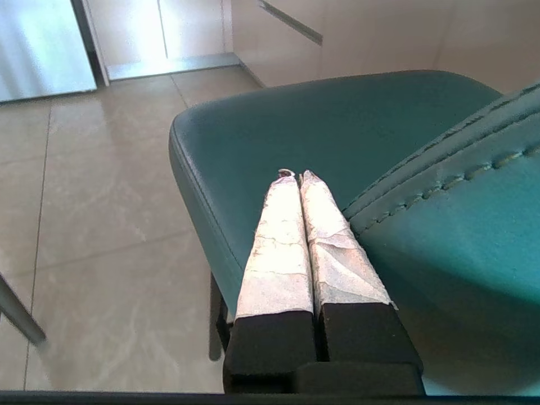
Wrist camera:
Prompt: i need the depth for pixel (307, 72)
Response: 1.27 metres.

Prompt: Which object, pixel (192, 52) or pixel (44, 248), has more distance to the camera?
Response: Pixel (192, 52).

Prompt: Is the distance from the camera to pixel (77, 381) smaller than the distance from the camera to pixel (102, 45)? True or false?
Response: True.

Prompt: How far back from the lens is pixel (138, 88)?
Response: 1.88 metres.

